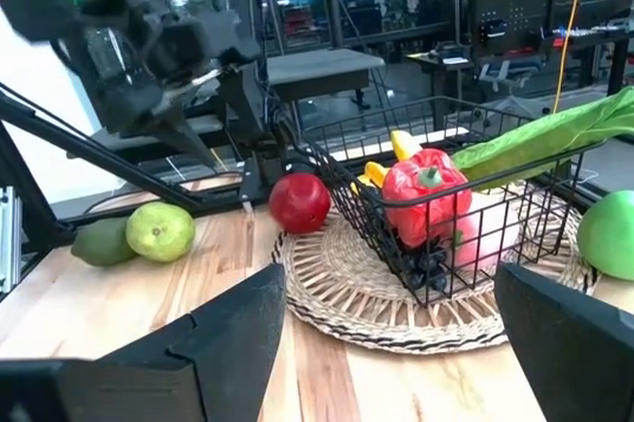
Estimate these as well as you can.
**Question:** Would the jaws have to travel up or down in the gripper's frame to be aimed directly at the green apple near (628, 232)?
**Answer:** Down.

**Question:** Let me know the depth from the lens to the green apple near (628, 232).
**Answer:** 0.332 metres.

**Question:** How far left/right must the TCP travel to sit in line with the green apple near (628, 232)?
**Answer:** 0.224 metres right.

